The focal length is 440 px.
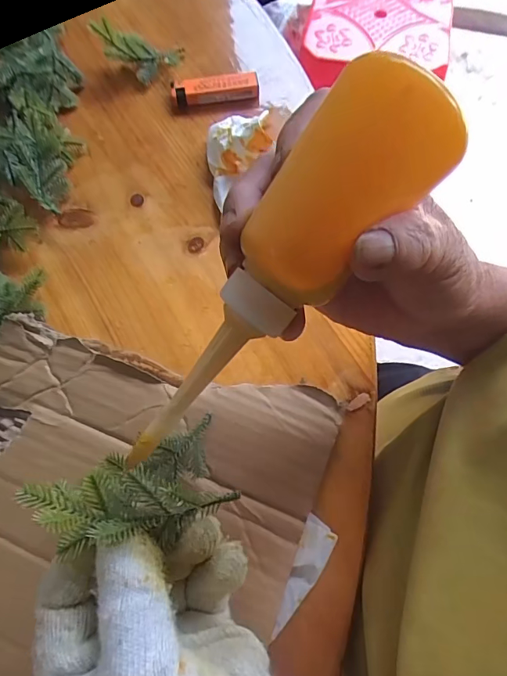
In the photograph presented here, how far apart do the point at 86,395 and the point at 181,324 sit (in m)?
0.084

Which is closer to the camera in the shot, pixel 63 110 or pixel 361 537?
pixel 361 537

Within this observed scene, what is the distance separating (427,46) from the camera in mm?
780

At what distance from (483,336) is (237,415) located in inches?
6.23

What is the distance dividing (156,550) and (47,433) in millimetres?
140

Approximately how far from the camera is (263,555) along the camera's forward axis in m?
0.262

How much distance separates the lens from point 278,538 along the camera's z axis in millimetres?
267

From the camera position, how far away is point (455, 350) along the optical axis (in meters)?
0.262

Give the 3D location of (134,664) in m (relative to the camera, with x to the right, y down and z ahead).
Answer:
(-0.044, 0.119, 0.159)

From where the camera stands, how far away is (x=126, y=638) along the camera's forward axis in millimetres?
164

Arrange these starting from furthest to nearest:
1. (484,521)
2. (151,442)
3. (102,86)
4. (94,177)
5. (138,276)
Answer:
1. (102,86)
2. (94,177)
3. (138,276)
4. (484,521)
5. (151,442)

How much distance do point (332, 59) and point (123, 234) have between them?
704 millimetres

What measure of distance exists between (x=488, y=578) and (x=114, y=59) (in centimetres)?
51.6

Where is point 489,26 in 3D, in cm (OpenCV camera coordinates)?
(65.0, -85.7, 119.9)

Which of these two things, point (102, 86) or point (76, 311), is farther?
point (102, 86)

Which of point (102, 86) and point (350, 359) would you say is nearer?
point (350, 359)

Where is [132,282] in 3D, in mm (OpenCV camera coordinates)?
(-97, -45, 348)

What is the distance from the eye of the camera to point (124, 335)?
32.8 cm

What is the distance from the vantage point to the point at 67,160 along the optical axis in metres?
0.393

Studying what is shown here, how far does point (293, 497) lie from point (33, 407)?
185mm

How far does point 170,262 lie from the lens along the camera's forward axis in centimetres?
35.2

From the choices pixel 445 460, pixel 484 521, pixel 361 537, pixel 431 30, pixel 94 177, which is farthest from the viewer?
pixel 431 30

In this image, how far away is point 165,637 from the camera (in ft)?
0.554
